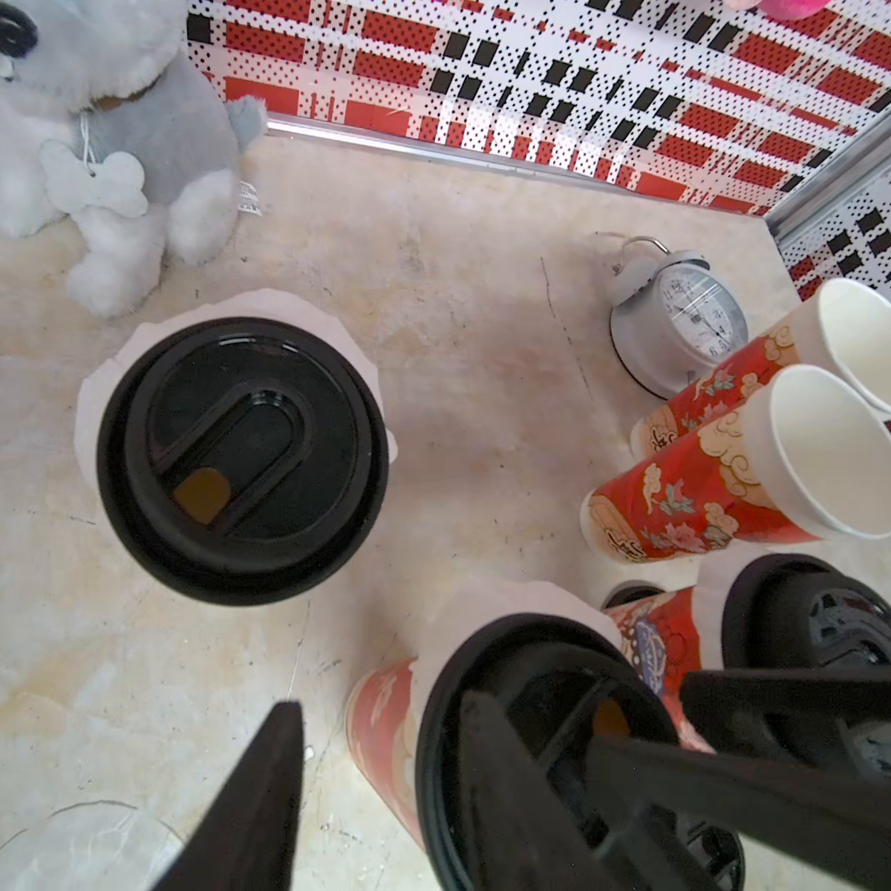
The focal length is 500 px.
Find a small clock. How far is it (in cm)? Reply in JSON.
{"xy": [677, 317], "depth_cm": 44.6}
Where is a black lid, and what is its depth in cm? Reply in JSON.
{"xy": [241, 447], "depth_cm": 14.9}
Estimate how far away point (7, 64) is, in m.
0.213
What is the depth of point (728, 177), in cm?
62.6
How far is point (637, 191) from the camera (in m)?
0.617
